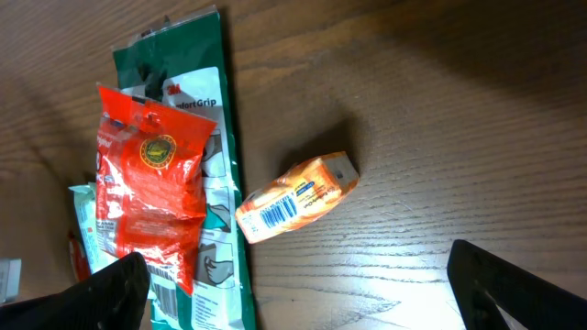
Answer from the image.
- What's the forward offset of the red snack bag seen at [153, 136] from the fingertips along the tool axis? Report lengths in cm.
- Estimated 14.0 cm.
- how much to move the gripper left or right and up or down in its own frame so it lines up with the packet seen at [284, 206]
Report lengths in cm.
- The gripper should go 0.4 cm left and 2.6 cm down.
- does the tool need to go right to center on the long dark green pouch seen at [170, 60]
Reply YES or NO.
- NO.
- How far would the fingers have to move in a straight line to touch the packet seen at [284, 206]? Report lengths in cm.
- Close to 8.4 cm.
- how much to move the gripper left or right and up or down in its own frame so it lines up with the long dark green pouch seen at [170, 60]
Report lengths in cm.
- You'd move 10.5 cm left and 4.6 cm up.
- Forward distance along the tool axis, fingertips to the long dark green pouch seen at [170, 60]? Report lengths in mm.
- It's 195 mm.
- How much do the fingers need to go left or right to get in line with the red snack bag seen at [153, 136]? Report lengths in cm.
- About 10.4 cm left, I think.
